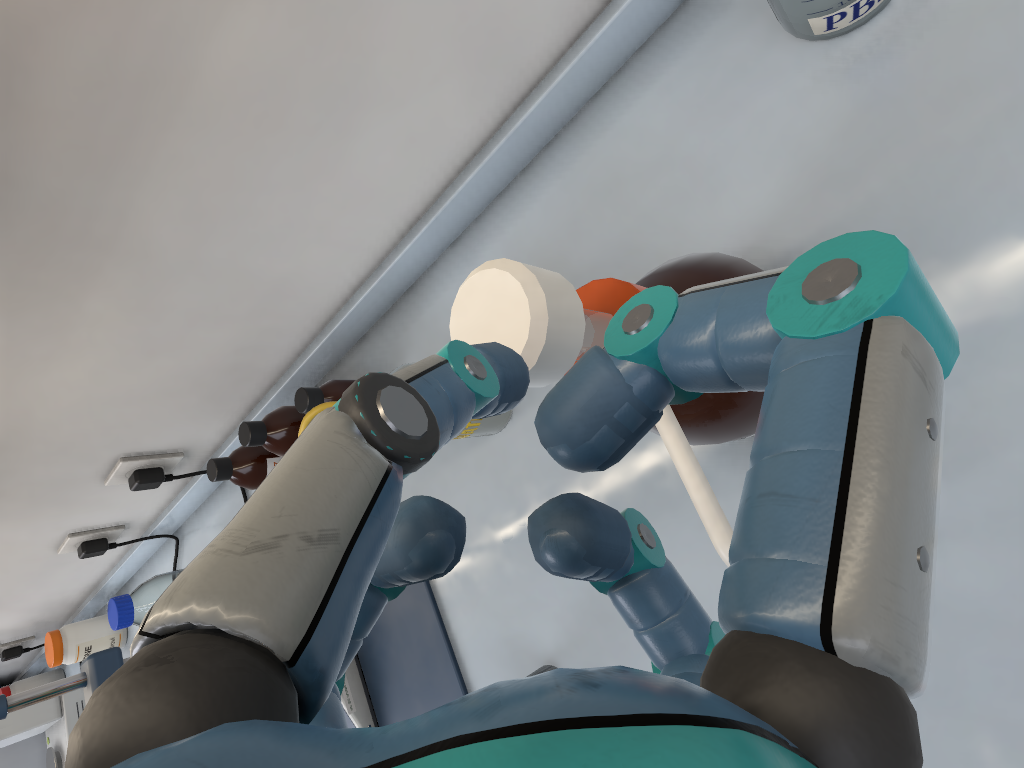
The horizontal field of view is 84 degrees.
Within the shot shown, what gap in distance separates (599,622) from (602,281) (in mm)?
378

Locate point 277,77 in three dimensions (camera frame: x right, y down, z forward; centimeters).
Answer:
(-16.7, -21.8, 40.1)

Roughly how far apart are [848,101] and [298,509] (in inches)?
18.48

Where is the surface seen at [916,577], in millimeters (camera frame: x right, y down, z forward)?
(33, 16, 46)

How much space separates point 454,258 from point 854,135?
1.275 ft

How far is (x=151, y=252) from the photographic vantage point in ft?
1.62

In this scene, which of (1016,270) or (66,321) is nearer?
(1016,270)

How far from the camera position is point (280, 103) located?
41.9 centimetres

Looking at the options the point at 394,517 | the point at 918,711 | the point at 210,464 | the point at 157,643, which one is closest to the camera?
the point at 157,643

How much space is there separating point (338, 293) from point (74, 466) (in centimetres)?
46.4

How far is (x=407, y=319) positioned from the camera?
2.243 ft

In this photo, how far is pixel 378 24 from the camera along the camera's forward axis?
39.6 centimetres

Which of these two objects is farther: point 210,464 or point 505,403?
point 210,464

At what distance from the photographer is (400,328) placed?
0.69 metres

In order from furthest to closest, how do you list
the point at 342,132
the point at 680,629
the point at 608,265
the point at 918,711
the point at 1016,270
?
the point at 608,265 → the point at 342,132 → the point at 918,711 → the point at 1016,270 → the point at 680,629

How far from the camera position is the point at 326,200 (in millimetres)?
523

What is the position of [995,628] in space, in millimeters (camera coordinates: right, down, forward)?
(293, 148, 342)

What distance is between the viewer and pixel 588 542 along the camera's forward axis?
0.10 metres

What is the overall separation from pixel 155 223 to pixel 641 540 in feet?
1.67

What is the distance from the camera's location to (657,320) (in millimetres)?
81

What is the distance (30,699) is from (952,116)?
2.544 feet

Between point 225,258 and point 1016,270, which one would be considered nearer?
point 1016,270

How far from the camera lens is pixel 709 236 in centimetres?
45.2
